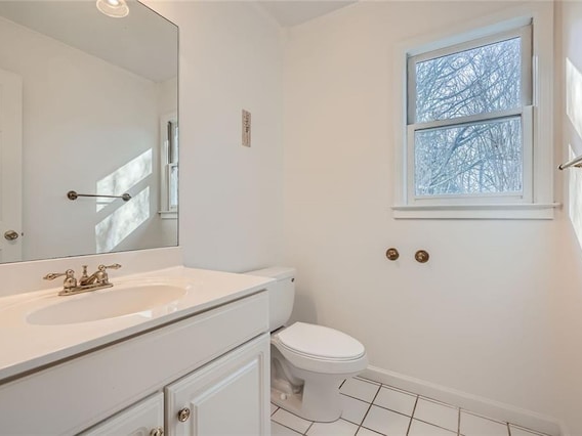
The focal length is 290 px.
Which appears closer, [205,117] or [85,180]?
[85,180]

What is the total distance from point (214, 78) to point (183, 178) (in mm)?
589

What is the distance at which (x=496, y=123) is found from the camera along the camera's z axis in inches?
62.4

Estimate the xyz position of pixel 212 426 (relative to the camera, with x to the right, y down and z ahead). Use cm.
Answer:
(-22, 58, 81)

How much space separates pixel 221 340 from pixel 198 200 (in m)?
0.78

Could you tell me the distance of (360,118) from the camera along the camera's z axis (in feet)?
6.02

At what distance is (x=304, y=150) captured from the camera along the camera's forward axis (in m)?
2.02

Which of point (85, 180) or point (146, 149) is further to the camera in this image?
point (146, 149)

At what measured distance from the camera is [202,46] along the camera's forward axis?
146 cm

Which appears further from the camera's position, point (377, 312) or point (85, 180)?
point (377, 312)

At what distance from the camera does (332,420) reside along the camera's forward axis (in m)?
1.47

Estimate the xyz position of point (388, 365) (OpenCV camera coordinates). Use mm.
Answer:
(584, 890, 1791)

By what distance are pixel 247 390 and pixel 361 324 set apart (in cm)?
109

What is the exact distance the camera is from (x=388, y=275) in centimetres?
177

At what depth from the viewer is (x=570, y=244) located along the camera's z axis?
4.37ft

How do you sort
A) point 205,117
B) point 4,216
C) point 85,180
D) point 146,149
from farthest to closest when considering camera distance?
1. point 205,117
2. point 146,149
3. point 85,180
4. point 4,216

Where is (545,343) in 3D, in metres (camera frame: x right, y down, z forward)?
(1.19, 0.59, 1.44)

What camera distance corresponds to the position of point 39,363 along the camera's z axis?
47 cm

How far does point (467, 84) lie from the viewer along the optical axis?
1670 mm

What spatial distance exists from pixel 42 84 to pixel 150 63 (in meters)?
0.45

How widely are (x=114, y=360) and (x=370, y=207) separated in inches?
60.3

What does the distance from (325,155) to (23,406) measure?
5.87ft

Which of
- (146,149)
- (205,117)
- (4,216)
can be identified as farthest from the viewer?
(205,117)
